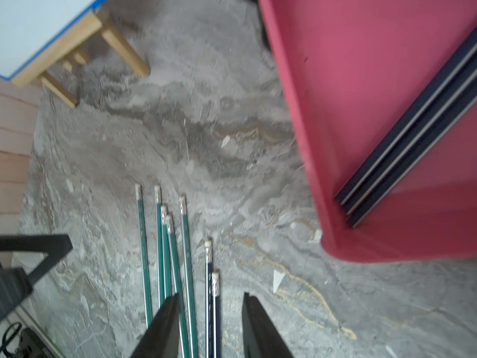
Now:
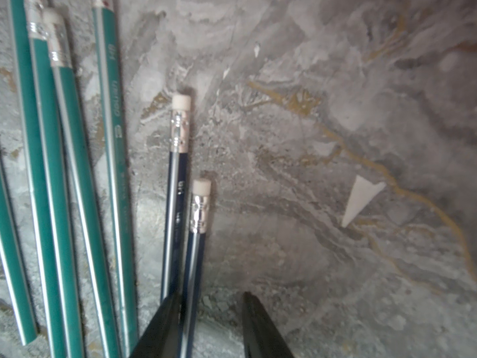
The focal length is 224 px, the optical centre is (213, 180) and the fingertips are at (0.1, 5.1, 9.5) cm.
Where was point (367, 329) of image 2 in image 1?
[297, 350]
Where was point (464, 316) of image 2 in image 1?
[337, 341]
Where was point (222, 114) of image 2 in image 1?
[223, 246]
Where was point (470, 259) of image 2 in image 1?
[329, 308]
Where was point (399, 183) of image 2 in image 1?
[290, 272]
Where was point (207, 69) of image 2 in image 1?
[216, 230]
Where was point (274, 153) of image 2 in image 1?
[243, 261]
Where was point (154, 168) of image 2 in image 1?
[201, 268]
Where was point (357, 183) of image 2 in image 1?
[274, 273]
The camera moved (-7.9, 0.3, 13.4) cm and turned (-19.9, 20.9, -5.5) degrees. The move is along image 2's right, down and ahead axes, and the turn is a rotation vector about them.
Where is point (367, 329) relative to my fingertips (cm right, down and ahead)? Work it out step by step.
In image 1: (297, 350)
Lens distortion: small
Without the rotation = (297, 350) rotated by (19.9, -20.9, 5.5) degrees = (195, 247)
Disparity in x = 195 - 367 = -172 px
Pixels from centre = 195 - 213 = -18 px
Depth = (focal length × move right - pixels from centre × move ahead) / disparity = (224 × (-7.9) - (-18) × 13.4) / (-172) = (-1769.6 - (-241.2)) / (-172) = -1528.4 / (-172) = 8.9 cm
Right of the camera ≈ 6.2 cm
Down from the camera ≈ 5.5 cm
Offset = (right, down, depth) - fingertips = (6.2, 5.5, 8.9) - (0.1, 5.1, 9.5) = (6.1, 0.4, -0.6) cm
If I closed now, would that point be between the fingertips? no
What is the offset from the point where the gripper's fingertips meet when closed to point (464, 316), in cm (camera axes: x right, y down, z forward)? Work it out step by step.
In image 1: (337, 341)
Lens distortion: small
Without the rotation = (337, 341) rotated by (19.9, -20.9, 5.5) degrees = (225, 238)
Disparity in x = 225 - 464 = -239 px
Pixels from centre = 225 - 213 = 12 px
Depth = (focal length × move right - pixels from centre × move ahead) / disparity = (224 × (-7.9) - 12 × 13.4) / (-239) = (-1769.6 - 160.8) / (-239) = -1930.4 / (-239) = 8.1 cm
Right of the camera ≈ 9.1 cm
Down from the camera ≈ 4.6 cm
Offset = (right, down, depth) - fingertips = (9.1, 4.6, 8.1) - (0.1, 5.1, 9.5) = (9.0, -0.5, -1.4) cm
If I closed now, would that point be between the fingertips? no
